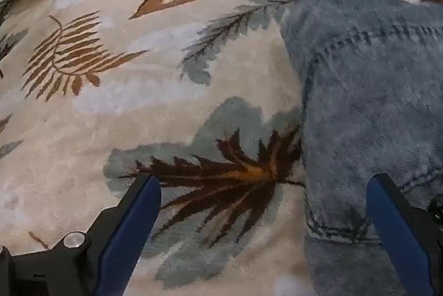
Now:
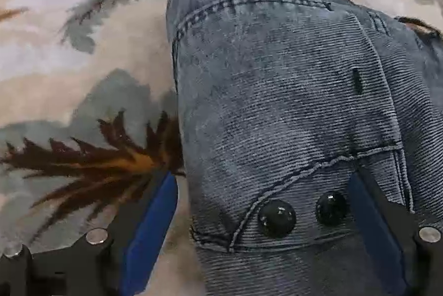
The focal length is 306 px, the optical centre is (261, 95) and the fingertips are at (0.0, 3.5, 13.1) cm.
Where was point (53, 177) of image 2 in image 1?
[176, 187]
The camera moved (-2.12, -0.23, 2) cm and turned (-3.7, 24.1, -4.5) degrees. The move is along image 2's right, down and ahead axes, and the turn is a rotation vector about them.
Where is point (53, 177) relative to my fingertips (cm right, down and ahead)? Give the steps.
In image 1: (176, 187)
Lens distortion: too large to triangulate
Estimated depth ≈ 12.7 cm
Right of the camera ≈ -10.7 cm
Down from the camera ≈ 4.2 cm
From the fingertips = (right, down, depth) − fingertips = (-10.7, 4.2, 12.7) − (0.0, 3.5, 13.1) = (-10.7, 0.7, -0.4) cm
Between the fingers? no
